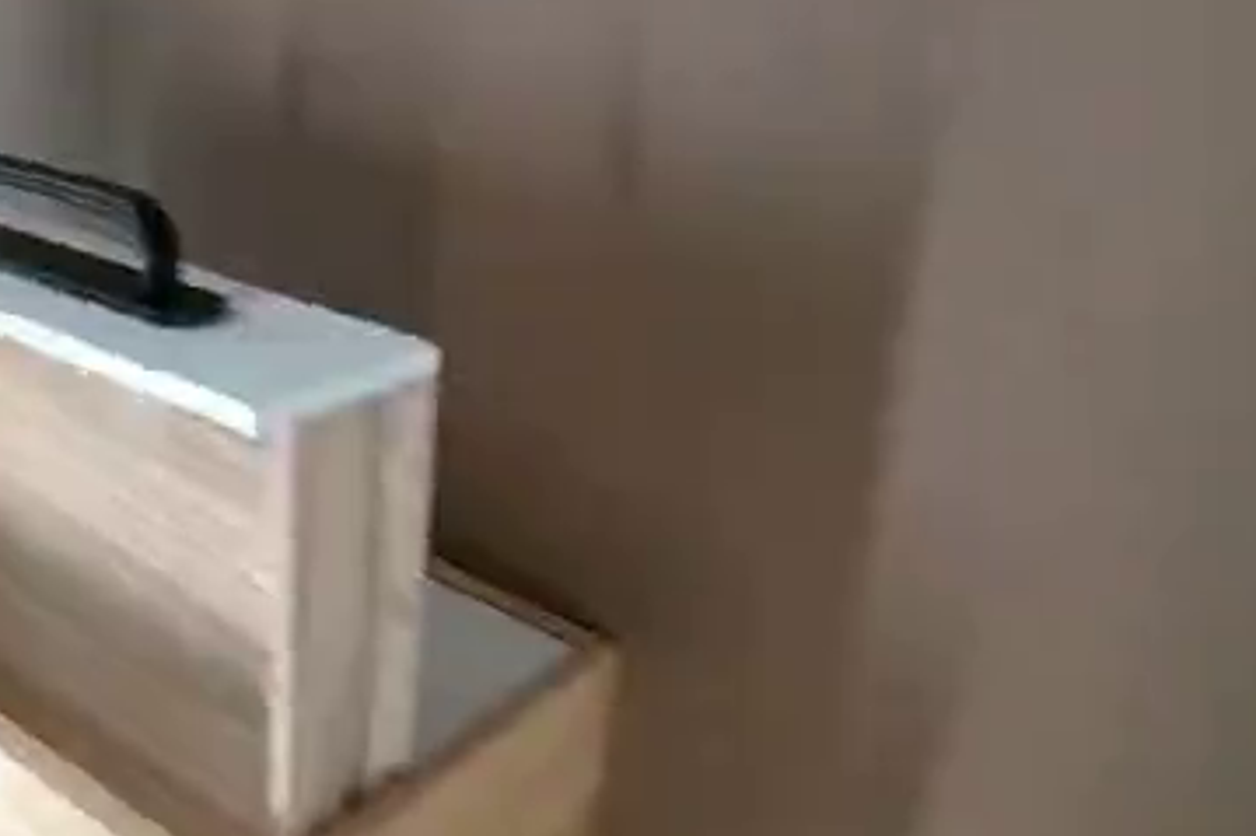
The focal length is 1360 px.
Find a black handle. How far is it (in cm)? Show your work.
Pixel: (155, 295)
Endpoints: (28, 277), (62, 174)
Size in pixels = √((62 − 28)² + (277 − 174)²) = 108 px
Actual size ≈ 3.7 cm
Distance = focal length × actual size ÷ size in pixels = 1360 × 3.7 ÷ 108 = 46.6 cm
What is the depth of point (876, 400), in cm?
45.5
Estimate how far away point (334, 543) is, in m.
0.416
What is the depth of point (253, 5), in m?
0.580
